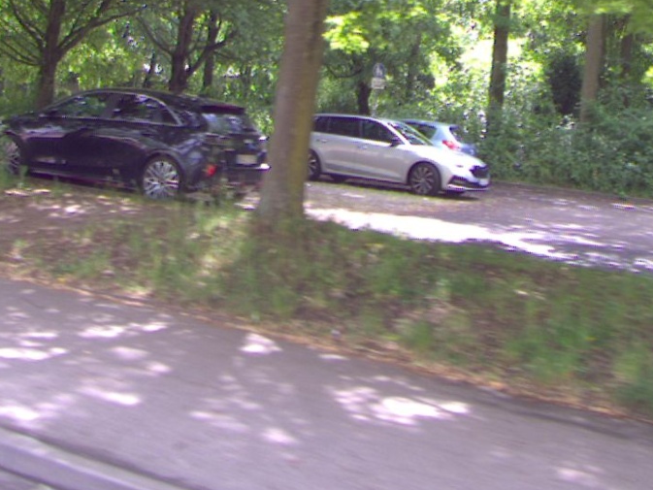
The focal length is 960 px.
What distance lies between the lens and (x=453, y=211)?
16321 millimetres

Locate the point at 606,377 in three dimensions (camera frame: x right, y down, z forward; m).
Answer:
(1.90, 0.86, 6.73)

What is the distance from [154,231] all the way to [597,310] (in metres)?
4.20

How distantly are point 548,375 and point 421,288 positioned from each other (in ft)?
5.91

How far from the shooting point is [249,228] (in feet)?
28.5

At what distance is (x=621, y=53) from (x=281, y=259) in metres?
27.7

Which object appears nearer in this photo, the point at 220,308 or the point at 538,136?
the point at 220,308

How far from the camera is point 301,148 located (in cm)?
890

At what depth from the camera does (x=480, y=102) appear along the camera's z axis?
3047 cm

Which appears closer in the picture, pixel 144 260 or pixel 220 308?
pixel 220 308

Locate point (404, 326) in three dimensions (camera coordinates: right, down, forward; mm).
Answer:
(569, 579, 7242)

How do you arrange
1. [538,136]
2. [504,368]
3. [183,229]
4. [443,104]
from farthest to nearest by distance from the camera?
[443,104], [538,136], [183,229], [504,368]

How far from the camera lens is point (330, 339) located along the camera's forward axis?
7.07 meters

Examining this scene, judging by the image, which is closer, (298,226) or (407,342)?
(407,342)

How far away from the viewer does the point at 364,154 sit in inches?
764

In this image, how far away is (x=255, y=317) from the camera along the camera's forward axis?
732cm

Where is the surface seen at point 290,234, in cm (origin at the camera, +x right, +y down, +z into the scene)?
(-33, -10, 864)

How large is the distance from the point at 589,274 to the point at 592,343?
1.89 meters

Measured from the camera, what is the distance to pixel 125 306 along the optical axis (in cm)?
757

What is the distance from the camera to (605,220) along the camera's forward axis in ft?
57.1

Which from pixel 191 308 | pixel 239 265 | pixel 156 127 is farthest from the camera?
pixel 156 127

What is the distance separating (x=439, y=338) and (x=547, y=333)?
869mm

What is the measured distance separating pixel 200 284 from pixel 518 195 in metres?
15.9
